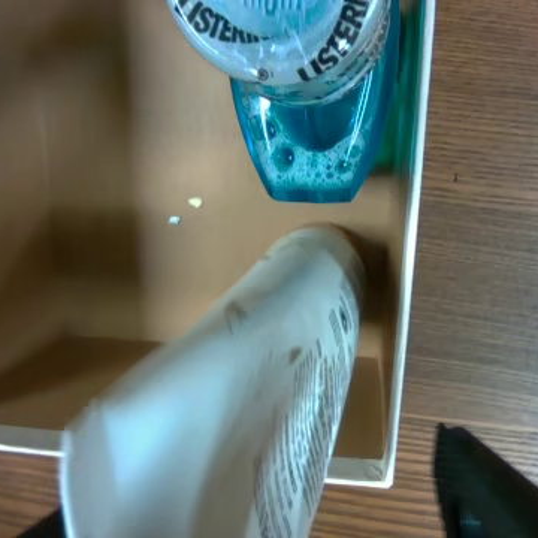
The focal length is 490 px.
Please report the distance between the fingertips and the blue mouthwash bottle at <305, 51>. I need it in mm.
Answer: It's 70 mm.
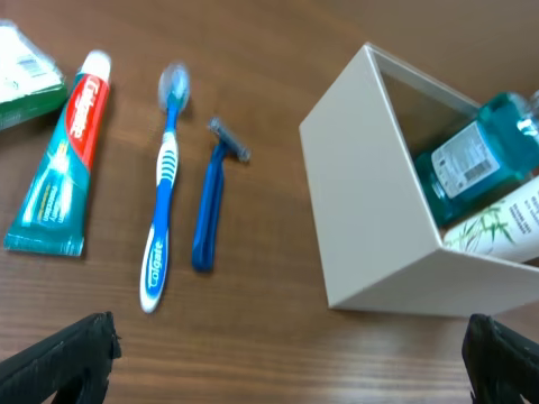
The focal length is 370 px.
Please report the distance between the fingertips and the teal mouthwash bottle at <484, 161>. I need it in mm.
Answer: It's 306 mm.
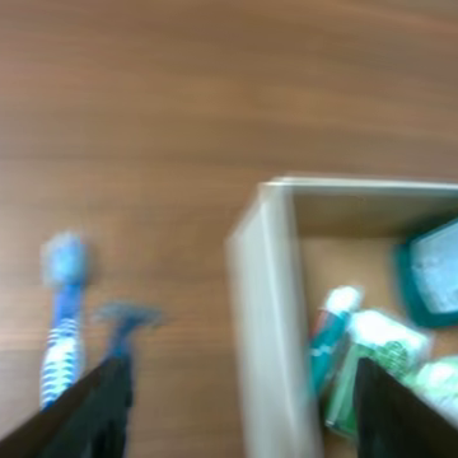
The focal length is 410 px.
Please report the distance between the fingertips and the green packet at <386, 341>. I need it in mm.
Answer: It's 240 mm.
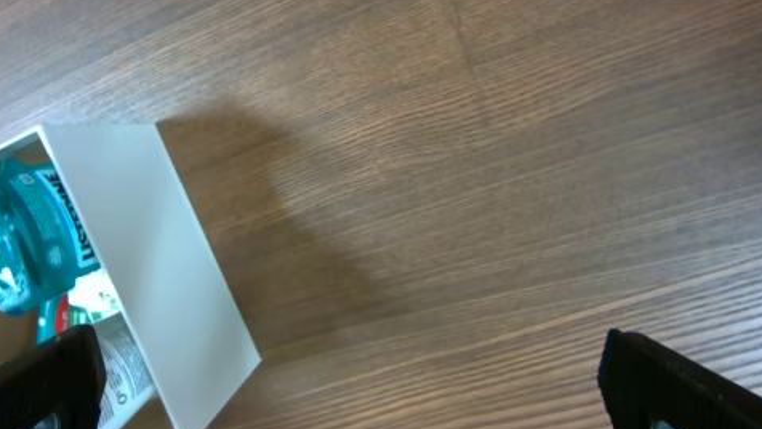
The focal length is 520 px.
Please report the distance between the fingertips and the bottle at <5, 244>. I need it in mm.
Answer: It's 215 mm.
